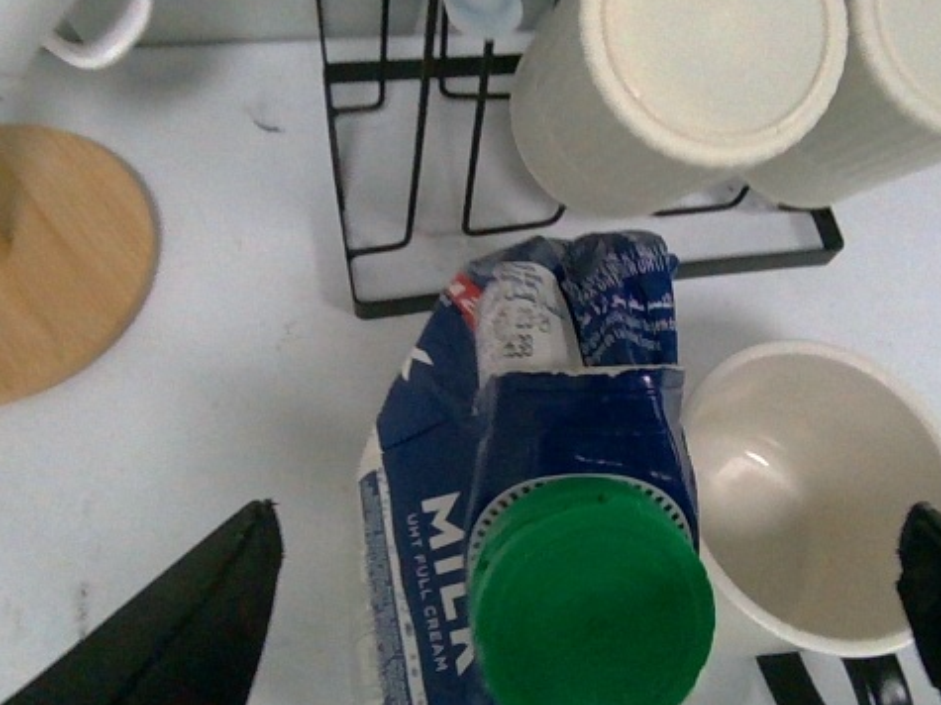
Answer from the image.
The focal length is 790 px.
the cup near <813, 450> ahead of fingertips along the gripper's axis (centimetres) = 15.8
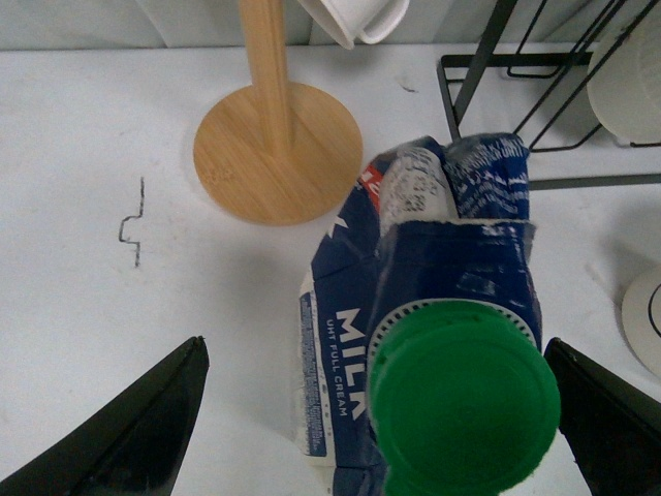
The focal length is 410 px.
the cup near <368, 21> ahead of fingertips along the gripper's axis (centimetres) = 17.4
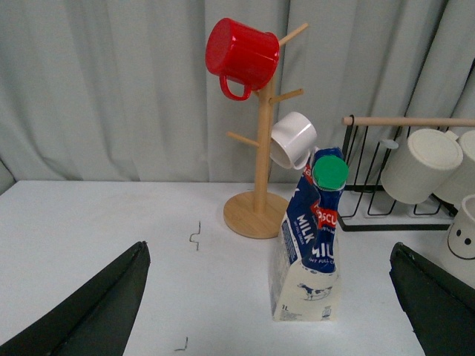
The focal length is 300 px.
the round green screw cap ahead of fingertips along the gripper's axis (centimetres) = 16.0
